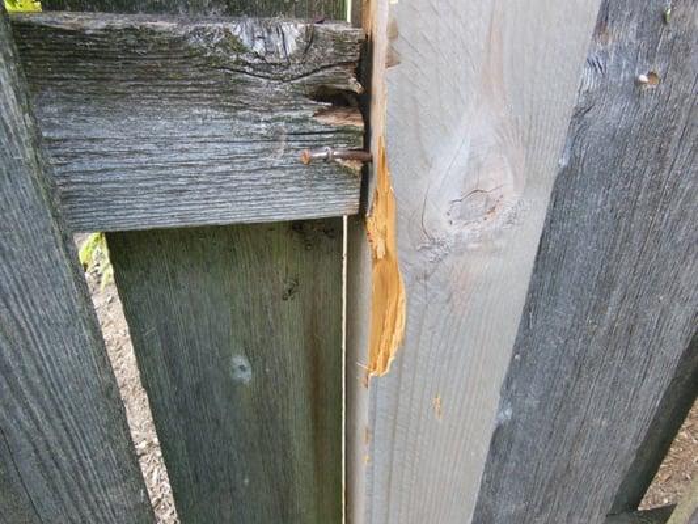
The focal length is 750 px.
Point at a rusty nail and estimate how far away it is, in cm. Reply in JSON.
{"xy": [334, 155], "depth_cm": 32.3}
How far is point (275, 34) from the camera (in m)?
0.300
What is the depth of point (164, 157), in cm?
31.3
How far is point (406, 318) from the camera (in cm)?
33.6
